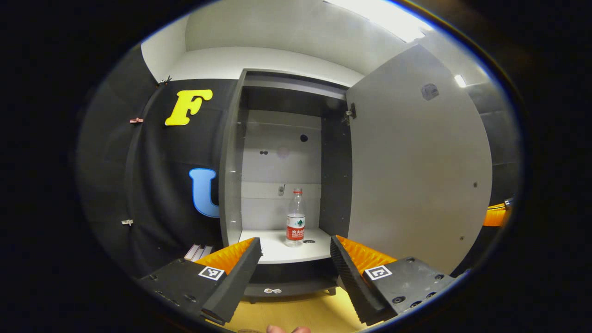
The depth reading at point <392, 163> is 28.2 cm.
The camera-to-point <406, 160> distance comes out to 24.6 cm.
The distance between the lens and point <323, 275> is 47.9 cm.
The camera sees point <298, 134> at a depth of 68.7 cm.
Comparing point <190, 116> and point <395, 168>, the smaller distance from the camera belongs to point <395, 168>.
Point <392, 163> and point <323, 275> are 57.3 cm apart.
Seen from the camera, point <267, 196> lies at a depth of 62.0 cm.
